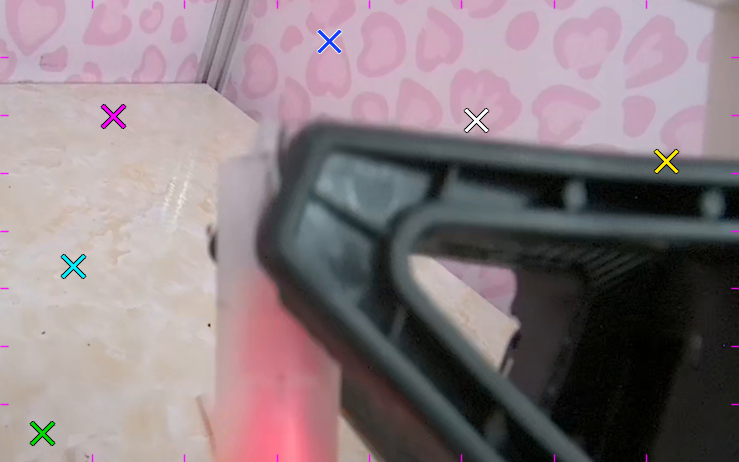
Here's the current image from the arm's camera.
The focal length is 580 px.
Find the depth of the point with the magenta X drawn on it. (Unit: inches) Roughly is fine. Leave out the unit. 25
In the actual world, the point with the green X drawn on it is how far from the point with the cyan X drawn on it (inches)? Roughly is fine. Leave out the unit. 6
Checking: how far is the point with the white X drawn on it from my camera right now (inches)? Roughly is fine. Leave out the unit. 30
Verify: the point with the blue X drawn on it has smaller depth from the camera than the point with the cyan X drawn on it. nope
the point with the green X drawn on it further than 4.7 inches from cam yep
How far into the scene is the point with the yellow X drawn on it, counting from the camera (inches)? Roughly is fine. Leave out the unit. 3
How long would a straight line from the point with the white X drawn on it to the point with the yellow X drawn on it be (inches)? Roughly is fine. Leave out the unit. 28
